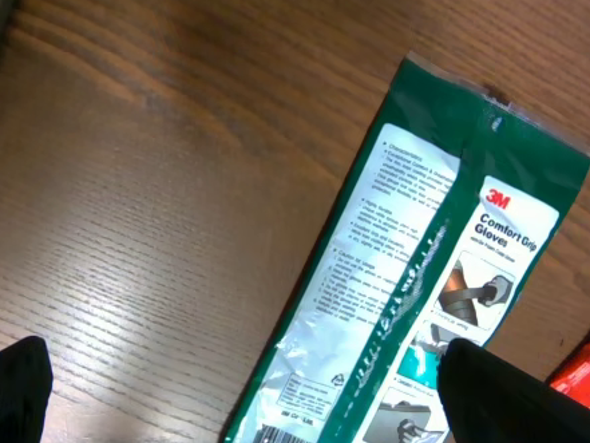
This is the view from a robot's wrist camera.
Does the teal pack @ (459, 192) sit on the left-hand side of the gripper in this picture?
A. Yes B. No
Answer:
B. No
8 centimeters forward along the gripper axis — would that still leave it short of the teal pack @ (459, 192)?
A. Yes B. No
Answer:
A. Yes
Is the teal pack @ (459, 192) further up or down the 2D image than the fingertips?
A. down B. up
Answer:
B. up
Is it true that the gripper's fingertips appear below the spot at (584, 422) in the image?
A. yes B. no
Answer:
B. no
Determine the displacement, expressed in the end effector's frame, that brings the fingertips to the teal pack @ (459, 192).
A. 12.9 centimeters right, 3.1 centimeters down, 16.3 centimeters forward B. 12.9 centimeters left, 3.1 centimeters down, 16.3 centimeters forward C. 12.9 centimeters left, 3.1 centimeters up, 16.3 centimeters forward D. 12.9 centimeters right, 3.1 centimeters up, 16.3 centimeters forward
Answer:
A. 12.9 centimeters right, 3.1 centimeters down, 16.3 centimeters forward
